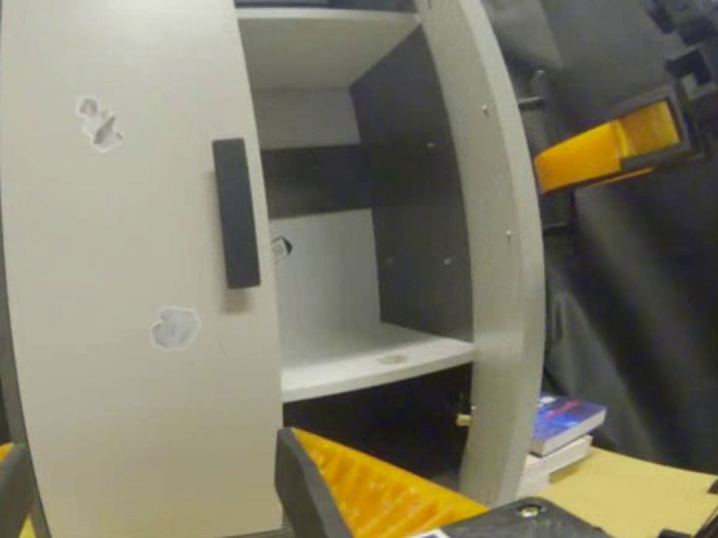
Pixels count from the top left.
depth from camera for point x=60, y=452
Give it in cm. ~42.4 cm
